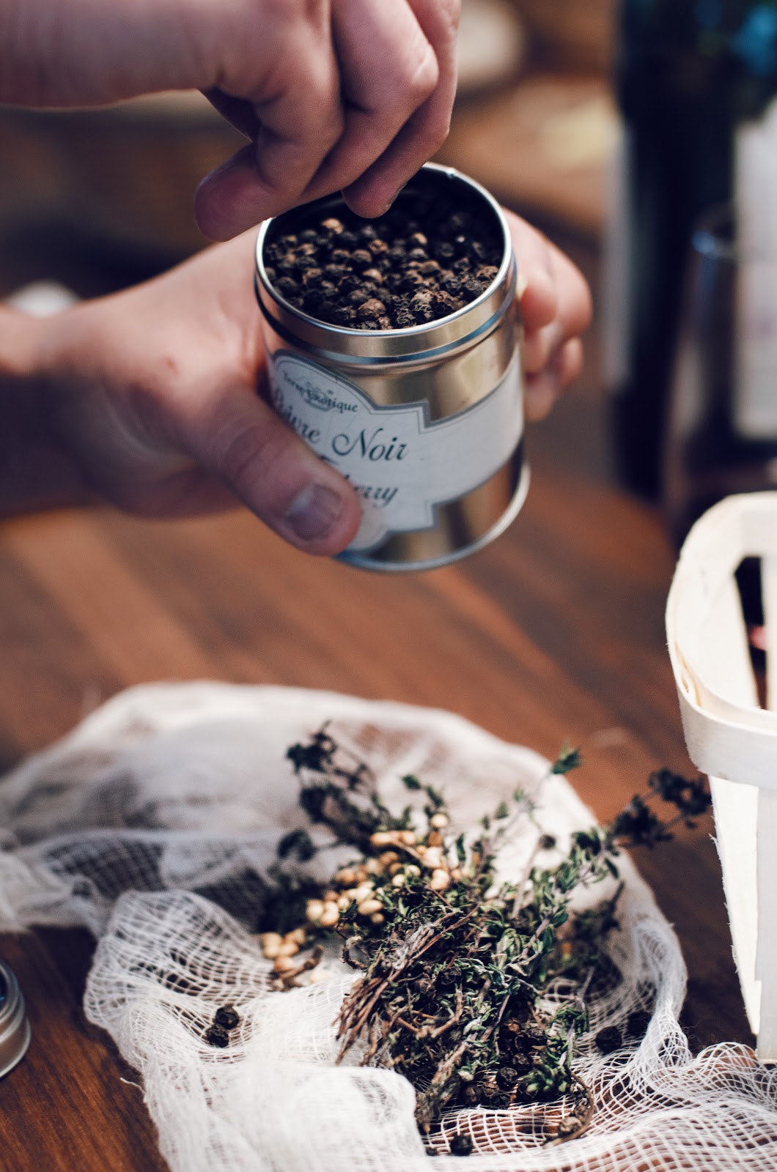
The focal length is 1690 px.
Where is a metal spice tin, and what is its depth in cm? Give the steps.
Location: (411, 400)
Opposite edges: (341, 199), (443, 565)
Apparent size = sqrt((443 - 341)^2 + (565 - 199)^2) = 380 px
Actual size ≈ 9.4 cm
Depth = focal length * actual size / apparent size = 1690 * 9.4 / 380 = 41.8 cm
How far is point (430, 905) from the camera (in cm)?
41.8
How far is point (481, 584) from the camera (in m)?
0.62
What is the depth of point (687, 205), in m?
0.61
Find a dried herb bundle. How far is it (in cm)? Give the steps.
Location: (464, 935)
Opposite edges: (288, 753), (615, 1048)
Apparent size = sqrt((615 - 288)^2 + (1048 - 753)^2) = 440 px
Actual size ≈ 11.0 cm
Depth = focal length * actual size / apparent size = 1690 * 11.0 / 440 = 42.2 cm
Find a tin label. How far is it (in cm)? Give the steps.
Location: (397, 442)
Opposite edges: (275, 407), (500, 466)
Apparent size = sqrt((500 - 275)^2 + (466 - 407)^2) = 233 px
Actual size ≈ 5.8 cm
Depth = focal length * actual size / apparent size = 1690 * 5.8 / 233 = 42.1 cm
